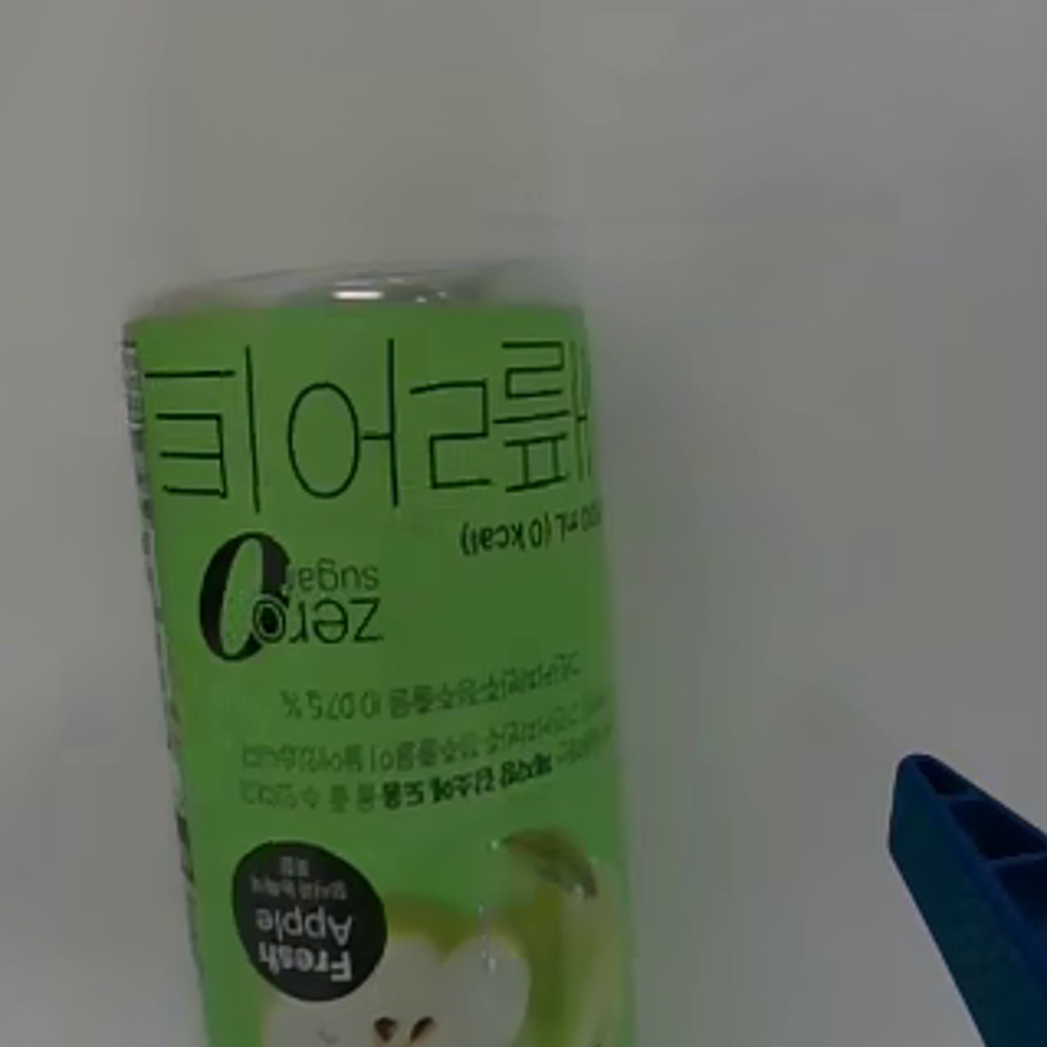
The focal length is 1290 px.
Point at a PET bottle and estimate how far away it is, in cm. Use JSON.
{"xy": [402, 861], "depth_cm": 15.7}
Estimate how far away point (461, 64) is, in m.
0.199
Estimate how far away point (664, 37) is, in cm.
18.7
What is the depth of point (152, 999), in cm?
24.7
